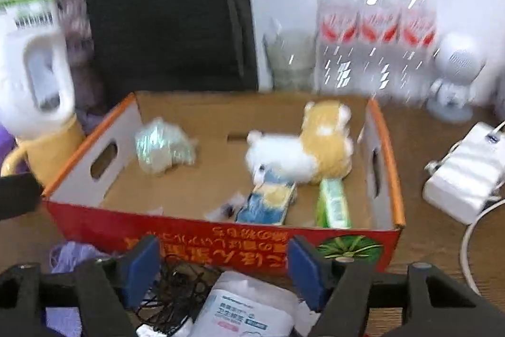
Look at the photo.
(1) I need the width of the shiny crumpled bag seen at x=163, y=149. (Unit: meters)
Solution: ~0.067 meters
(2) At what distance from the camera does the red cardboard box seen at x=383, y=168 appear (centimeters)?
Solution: ~31.1 centimeters
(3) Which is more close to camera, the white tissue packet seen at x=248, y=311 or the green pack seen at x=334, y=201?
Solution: The white tissue packet
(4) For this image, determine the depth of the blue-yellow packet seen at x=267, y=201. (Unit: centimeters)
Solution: ~33.7 centimeters
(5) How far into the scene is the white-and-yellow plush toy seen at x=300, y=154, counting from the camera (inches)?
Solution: ~14.6 inches
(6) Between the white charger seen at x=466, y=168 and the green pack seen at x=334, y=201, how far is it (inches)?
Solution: ~7.1 inches
